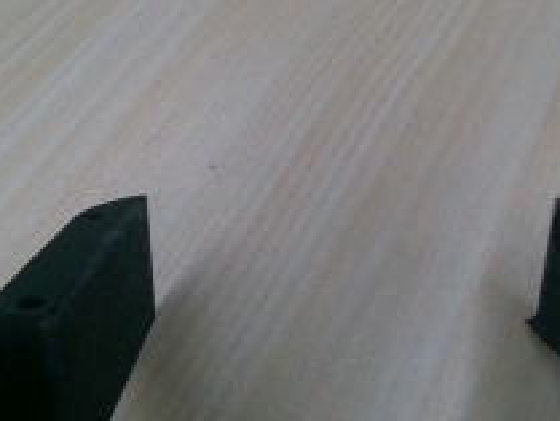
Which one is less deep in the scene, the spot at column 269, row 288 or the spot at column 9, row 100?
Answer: spot at column 269, row 288
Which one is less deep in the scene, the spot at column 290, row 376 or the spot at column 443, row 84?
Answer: spot at column 290, row 376
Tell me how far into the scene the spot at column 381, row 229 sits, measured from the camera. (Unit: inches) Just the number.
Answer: 4.5
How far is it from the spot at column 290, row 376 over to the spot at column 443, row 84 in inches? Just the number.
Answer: 2.9
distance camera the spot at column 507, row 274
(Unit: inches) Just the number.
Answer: 4.2
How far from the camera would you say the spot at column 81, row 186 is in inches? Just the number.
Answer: 4.7
